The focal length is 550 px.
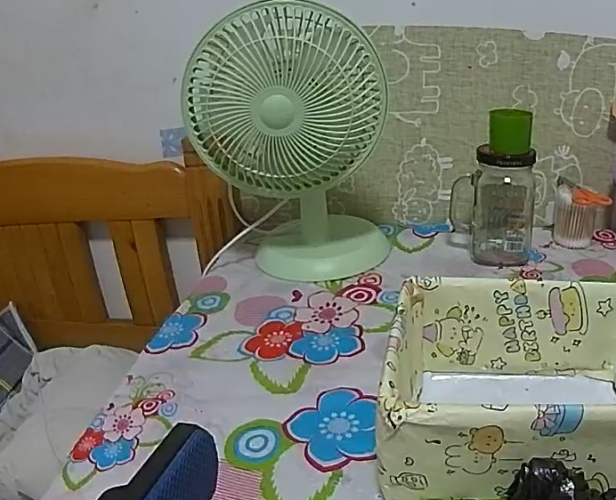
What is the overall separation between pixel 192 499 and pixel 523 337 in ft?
1.199

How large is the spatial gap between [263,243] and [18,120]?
543mm

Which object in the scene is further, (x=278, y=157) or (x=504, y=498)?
(x=278, y=157)

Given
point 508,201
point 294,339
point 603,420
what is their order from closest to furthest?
point 603,420, point 294,339, point 508,201

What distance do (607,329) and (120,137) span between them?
2.459 ft

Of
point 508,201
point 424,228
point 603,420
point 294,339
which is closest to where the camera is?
point 603,420

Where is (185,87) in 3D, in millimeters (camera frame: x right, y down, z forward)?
(-135, -169, 556)

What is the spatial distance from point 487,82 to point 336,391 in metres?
0.473

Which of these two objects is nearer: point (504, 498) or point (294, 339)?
point (504, 498)

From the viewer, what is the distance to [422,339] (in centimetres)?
42.6

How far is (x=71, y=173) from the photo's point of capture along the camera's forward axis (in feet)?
2.789

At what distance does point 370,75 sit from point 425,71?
21.1 cm

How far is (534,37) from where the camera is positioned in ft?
2.139

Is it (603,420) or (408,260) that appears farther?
(408,260)

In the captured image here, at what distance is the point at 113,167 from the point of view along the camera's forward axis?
2.718ft

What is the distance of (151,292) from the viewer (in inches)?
35.80

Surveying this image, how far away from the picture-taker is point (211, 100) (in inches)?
21.85

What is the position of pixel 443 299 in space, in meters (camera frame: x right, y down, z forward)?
(0.105, 0.039, 0.415)

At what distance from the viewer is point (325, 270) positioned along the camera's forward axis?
25.84 inches

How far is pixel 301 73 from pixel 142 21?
0.388m

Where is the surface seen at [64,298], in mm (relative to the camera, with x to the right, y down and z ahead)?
(-466, 84, 963)

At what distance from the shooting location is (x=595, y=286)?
0.383 m

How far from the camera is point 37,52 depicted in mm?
811
